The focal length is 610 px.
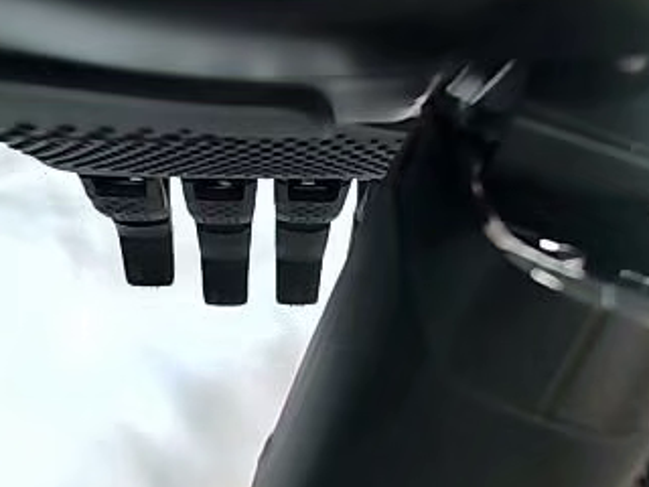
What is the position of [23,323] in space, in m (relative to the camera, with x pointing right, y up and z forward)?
(-0.135, -0.036, 0.264)

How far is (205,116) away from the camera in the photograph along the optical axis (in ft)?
0.206

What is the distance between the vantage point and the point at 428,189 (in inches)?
2.44

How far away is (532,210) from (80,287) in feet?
0.786

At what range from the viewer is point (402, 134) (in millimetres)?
87

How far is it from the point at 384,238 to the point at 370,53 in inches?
0.71

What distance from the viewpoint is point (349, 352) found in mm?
63

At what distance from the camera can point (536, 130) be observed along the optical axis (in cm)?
6.0

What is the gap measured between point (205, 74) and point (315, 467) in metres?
0.042

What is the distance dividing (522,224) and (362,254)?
16mm

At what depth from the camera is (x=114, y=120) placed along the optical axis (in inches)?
2.51

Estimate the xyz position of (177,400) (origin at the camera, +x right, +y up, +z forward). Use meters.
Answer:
(-0.057, -0.061, 0.231)

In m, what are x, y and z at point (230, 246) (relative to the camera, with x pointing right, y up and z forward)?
(-0.025, -0.001, 0.159)

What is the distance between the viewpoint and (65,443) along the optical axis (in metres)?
0.236

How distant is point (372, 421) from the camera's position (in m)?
0.061

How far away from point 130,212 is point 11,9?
0.291 ft

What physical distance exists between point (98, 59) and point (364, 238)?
0.032 m

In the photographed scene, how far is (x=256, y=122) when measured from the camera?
0.065 metres
